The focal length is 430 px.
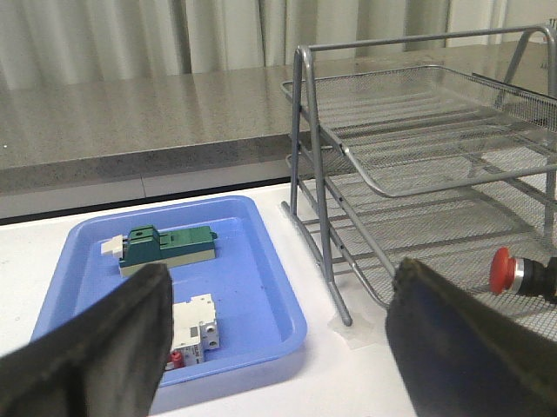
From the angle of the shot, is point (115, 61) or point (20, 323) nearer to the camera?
point (20, 323)

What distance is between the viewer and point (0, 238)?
0.648 meters

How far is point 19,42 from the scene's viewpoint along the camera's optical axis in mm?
1142

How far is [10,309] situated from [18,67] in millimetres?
893

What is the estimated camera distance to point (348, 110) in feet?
1.974

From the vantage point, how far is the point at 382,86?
0.688 meters

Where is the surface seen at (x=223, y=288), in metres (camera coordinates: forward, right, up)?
(0.510, -0.067, -0.119)

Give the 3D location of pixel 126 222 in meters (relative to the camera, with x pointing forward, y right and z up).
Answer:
(0.623, -0.222, -0.049)

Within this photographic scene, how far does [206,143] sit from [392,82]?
0.317m

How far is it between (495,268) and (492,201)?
302 mm

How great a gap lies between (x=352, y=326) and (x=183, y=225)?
30.8 cm

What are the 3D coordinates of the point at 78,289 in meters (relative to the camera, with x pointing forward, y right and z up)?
(0.518, -0.241, -0.121)

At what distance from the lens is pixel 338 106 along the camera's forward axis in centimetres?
62.1

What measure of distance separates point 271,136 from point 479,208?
33.8 centimetres

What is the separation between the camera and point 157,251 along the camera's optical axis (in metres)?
0.538

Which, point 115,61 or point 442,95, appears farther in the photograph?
point 115,61

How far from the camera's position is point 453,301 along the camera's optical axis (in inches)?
3.33

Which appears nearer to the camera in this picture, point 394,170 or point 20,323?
point 394,170

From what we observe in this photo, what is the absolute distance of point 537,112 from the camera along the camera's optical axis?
48.8cm

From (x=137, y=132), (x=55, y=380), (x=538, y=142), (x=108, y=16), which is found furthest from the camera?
(x=108, y=16)

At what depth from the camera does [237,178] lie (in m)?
0.753

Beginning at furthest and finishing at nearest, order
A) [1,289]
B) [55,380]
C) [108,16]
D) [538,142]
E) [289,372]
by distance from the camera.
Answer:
[108,16] → [1,289] → [538,142] → [289,372] → [55,380]
